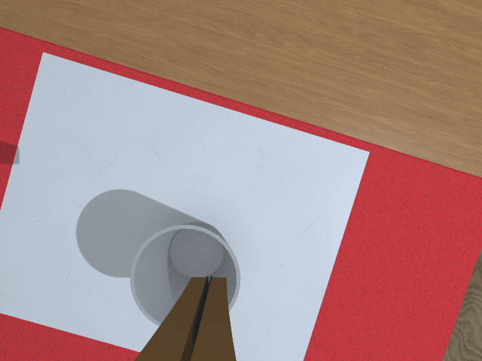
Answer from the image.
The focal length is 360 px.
### Where is pixel (x=16, y=357) vertically relative to where my hand is pointing, in the wrist camera image, in mm?
Down: 146 millimetres.

### Where is pixel (x=474, y=193) vertically relative to where my hand is pointing, in the wrist camera image, in mm?
Up: 20 millimetres.

### I want to know the distance between the gripper fingertips and the cup. Report lengths in mm.
About 228 millimetres.

### Should the TCP slide left or right to align with pixel (x=474, y=193)?
Right.

